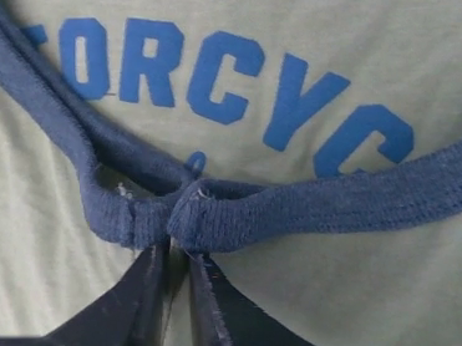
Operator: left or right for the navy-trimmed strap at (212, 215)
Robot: right
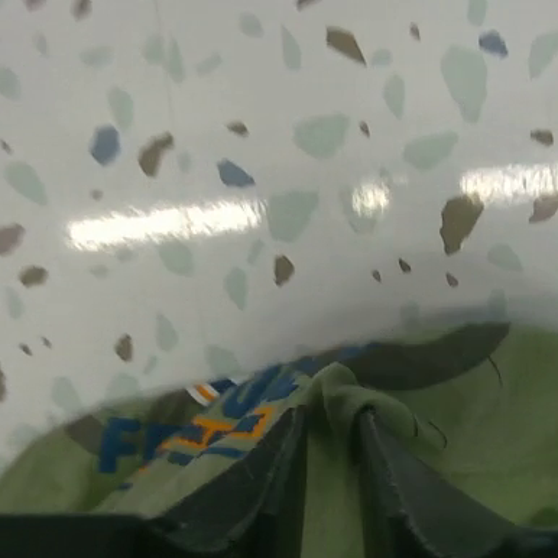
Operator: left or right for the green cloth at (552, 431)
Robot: right
